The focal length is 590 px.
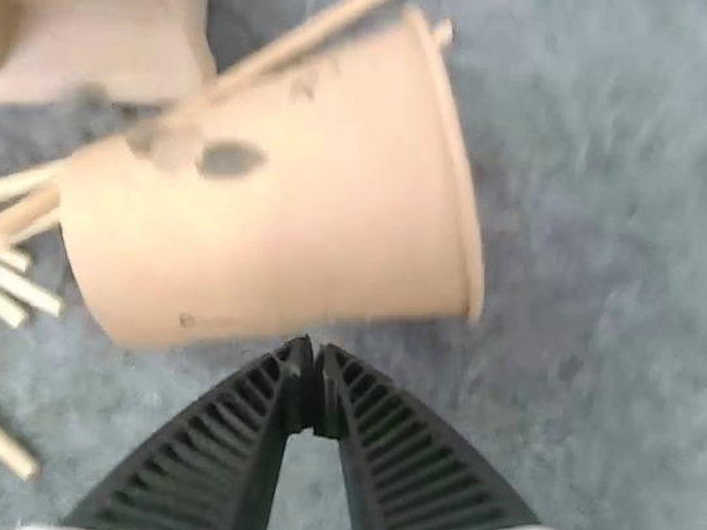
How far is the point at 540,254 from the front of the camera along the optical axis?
0.178 m

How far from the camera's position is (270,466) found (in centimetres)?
10.6

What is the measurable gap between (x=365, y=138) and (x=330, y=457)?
0.293 feet

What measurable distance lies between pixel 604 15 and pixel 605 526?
0.513 feet

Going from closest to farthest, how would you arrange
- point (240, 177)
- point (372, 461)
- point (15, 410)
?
point (372, 461) < point (240, 177) < point (15, 410)

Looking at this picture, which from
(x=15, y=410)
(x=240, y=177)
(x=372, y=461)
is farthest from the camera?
(x=15, y=410)

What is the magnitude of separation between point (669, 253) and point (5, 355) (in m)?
0.197

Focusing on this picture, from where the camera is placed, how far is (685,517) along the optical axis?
159 mm

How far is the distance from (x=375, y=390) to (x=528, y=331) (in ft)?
0.247

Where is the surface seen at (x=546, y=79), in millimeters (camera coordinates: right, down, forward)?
(62, -60, 193)

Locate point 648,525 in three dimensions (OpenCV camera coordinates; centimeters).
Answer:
(7.7, 6.8, 15.8)

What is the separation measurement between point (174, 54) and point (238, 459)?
0.473 ft

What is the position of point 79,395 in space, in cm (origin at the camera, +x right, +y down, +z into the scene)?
(-7.9, 3.8, 17.0)

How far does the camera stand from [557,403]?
0.546 ft

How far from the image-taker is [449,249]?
0.407ft

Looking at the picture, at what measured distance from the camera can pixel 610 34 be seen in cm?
19.6

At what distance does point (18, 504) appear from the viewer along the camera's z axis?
0.163 meters

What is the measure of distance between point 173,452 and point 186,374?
0.256 feet

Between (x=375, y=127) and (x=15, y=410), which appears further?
(x=15, y=410)

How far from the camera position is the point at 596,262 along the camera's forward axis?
0.580ft

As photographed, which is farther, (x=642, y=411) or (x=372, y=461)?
(x=642, y=411)

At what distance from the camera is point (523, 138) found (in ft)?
0.615

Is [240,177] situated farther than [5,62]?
No
